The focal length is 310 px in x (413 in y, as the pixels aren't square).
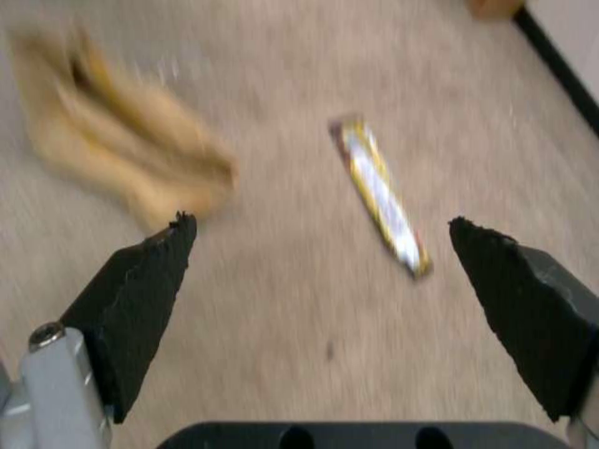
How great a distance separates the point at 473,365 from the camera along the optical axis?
0.380 metres

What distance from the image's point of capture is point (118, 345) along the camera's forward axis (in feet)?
0.240

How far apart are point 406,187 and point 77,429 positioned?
44.3cm

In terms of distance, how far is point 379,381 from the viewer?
31.5 centimetres

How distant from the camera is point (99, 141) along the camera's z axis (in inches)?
10.16

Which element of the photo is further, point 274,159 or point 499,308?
point 274,159

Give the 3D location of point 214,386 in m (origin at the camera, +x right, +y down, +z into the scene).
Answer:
(-0.071, 0.100, 0.248)

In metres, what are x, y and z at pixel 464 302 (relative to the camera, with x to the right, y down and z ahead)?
(0.225, 0.080, 0.414)

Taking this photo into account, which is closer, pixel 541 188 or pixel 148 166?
pixel 148 166

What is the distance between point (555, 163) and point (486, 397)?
0.595 m

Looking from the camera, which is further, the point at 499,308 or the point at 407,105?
the point at 407,105

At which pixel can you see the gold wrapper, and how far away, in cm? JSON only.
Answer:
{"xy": [380, 197], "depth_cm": 41.4}

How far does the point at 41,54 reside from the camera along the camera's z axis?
23.7 centimetres

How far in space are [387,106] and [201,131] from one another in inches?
13.28

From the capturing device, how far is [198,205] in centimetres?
28.8

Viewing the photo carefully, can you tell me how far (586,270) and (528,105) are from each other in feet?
1.208

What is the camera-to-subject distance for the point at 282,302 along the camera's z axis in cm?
29.9

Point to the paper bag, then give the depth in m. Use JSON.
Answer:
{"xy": [118, 149], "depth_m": 0.260}

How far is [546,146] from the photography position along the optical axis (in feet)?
2.447
